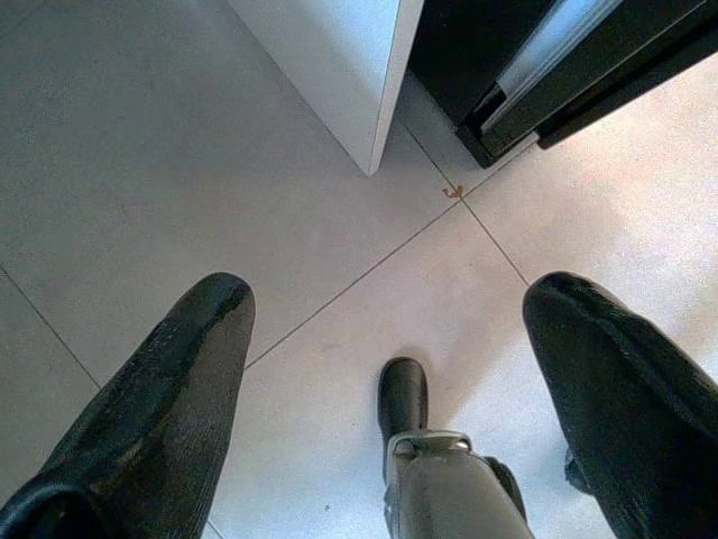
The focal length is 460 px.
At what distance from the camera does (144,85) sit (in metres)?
0.633

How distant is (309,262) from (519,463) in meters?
0.401

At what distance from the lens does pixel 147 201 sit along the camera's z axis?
24.56 inches

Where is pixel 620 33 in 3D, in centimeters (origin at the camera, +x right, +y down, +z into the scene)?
(16.7, -15.2, 29.3)

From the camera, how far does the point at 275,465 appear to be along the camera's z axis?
615mm

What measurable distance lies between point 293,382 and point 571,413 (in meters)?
0.565

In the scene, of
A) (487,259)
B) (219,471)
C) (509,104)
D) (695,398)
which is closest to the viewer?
(695,398)

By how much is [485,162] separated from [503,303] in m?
0.197

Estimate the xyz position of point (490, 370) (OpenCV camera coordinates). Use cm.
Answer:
(17.8, 14.2, 63.3)

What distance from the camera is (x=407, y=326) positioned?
2.073 feet

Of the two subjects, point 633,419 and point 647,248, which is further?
point 647,248

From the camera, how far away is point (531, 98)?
449 mm

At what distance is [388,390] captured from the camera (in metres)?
0.608

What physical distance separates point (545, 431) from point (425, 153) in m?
0.421

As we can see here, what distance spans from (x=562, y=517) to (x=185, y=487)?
704 millimetres

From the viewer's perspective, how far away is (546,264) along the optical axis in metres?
0.640

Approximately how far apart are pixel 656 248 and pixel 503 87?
35.1cm

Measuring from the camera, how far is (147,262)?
61.9 centimetres

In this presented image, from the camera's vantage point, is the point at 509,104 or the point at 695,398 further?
the point at 509,104

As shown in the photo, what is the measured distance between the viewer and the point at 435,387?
632 millimetres

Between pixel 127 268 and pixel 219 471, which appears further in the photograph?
pixel 127 268

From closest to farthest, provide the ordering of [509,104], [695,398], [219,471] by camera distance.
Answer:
[695,398] → [219,471] → [509,104]

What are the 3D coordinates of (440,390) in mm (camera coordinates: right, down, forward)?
(108, 169, 631)
